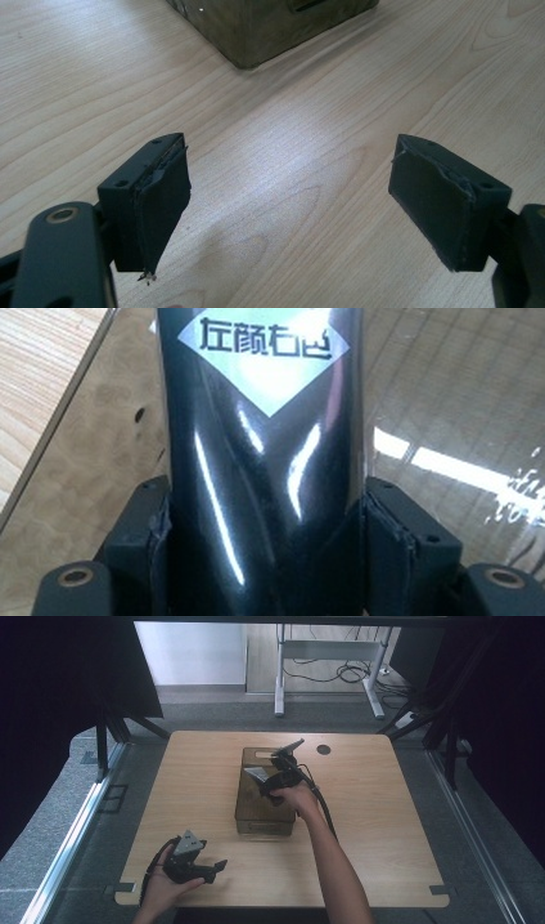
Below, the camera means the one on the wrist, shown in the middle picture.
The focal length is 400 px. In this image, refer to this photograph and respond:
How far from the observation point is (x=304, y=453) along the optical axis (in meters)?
0.08

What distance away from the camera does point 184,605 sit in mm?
77

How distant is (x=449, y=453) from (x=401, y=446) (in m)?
0.02

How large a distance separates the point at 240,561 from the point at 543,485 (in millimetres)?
138

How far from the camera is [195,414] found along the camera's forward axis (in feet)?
0.25

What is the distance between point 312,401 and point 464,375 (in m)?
0.12

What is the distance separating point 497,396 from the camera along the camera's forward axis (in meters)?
0.17

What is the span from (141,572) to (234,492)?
22mm

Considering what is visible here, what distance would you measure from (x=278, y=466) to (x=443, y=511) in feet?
0.38

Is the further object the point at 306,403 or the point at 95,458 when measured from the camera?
the point at 95,458

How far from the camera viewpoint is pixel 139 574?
6.7 centimetres

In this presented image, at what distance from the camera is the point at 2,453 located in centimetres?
23.2

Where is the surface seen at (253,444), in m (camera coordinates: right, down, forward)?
(-0.004, -0.003, 0.075)

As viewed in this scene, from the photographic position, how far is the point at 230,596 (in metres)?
0.07

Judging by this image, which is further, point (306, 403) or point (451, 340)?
point (451, 340)

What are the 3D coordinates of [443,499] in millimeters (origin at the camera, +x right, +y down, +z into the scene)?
(68, 15, 168)

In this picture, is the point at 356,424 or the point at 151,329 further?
the point at 151,329

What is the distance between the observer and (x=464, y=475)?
168 mm

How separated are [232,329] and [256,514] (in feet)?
0.11

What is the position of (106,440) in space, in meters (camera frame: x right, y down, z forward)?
(-0.069, -0.009, 0.161)

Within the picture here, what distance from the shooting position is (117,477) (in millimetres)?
178
